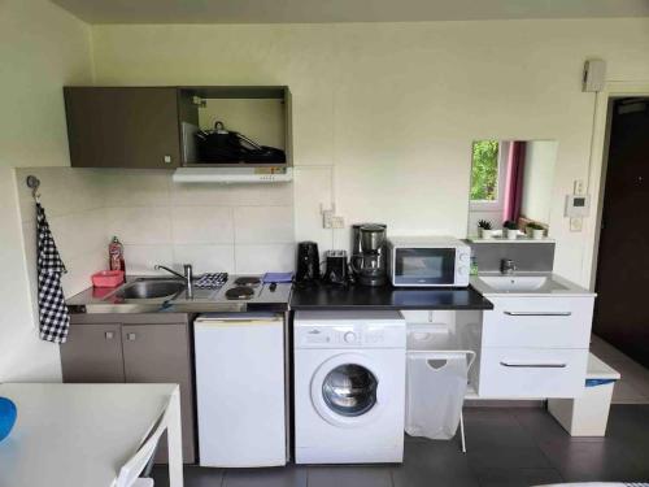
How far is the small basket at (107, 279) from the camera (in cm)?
245.9
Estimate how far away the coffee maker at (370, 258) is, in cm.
254.7
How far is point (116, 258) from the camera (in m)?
2.633
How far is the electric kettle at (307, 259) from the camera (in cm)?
260.0
